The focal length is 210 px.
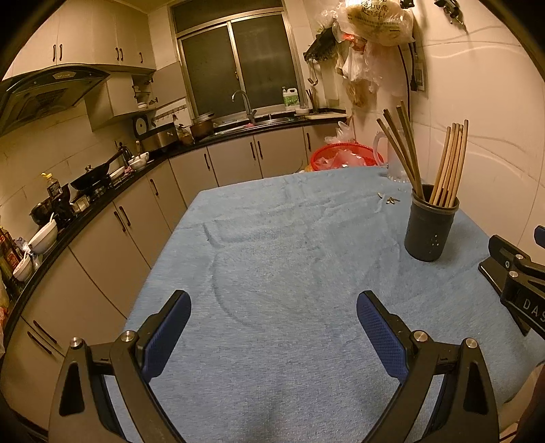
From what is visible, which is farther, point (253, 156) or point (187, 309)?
point (253, 156)

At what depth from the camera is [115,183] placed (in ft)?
3.403

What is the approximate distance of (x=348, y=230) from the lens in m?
0.363

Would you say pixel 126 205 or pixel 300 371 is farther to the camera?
pixel 126 205

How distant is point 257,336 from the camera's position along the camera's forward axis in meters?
0.228

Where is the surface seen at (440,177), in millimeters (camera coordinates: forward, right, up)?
(245, 270, 90)

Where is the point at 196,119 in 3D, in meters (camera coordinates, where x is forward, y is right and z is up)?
(1.627, -0.698, 1.049)

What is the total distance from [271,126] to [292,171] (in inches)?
15.22

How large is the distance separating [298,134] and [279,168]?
305 mm

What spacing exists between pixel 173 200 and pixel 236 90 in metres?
1.242

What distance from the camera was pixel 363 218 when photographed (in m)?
0.383

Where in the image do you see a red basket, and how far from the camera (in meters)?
[344,155], 0.758 meters

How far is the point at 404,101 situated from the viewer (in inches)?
21.61

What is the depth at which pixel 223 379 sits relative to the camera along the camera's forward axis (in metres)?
0.185

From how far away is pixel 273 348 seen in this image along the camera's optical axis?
21.2cm

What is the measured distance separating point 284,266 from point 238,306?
0.095 m

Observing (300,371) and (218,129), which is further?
(218,129)

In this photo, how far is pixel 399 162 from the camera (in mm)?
472
